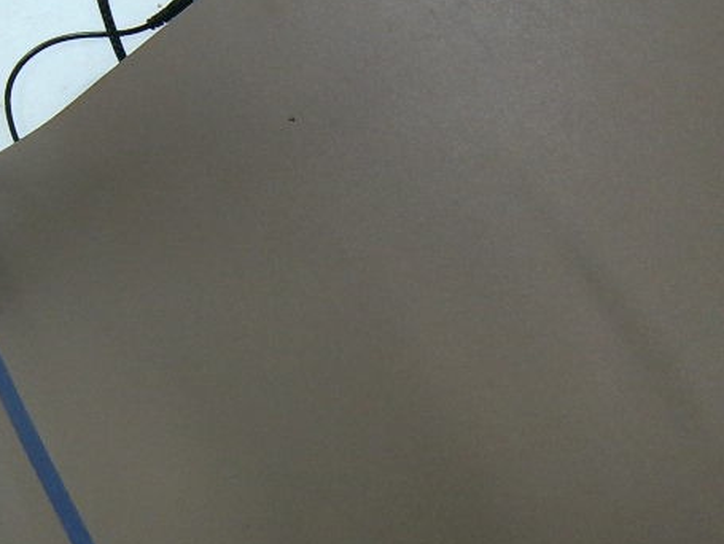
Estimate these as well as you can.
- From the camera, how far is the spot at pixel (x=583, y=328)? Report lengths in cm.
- 28.6 cm
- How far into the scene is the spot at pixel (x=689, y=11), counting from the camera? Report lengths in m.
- 0.289 m
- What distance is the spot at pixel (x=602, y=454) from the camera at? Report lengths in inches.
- 11.0 in
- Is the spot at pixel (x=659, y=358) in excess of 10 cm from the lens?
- yes
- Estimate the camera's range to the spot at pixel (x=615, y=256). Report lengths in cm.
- 28.6 cm
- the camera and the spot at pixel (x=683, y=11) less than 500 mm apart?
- yes
